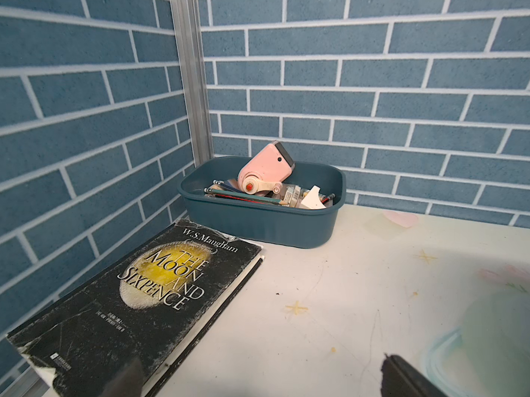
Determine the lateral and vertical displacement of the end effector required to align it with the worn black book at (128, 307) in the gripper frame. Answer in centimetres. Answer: left by 13.2 centimetres / down by 9.8 centimetres
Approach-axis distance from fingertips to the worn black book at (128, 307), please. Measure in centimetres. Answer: 12.3 centimetres
